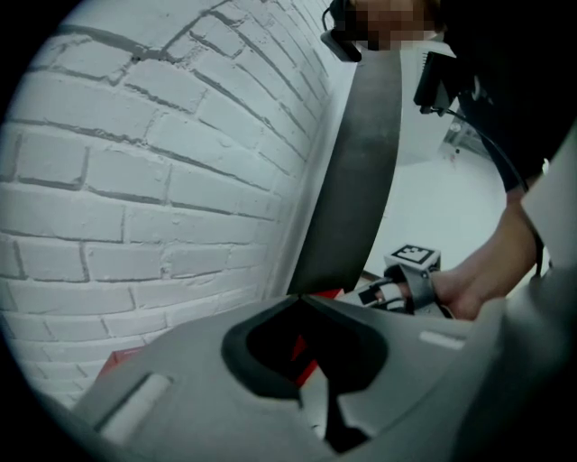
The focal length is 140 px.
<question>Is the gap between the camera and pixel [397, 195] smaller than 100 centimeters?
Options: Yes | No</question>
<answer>No</answer>
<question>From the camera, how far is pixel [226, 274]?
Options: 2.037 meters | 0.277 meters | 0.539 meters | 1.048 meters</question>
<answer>0.277 meters</answer>
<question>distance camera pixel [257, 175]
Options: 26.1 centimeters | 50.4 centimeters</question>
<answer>26.1 centimeters</answer>
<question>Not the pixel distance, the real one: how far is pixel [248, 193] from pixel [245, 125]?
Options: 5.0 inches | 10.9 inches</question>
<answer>5.0 inches</answer>
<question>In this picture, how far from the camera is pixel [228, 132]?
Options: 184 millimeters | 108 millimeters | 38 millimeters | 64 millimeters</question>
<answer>184 millimeters</answer>
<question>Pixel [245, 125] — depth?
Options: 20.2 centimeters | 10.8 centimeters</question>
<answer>20.2 centimeters</answer>
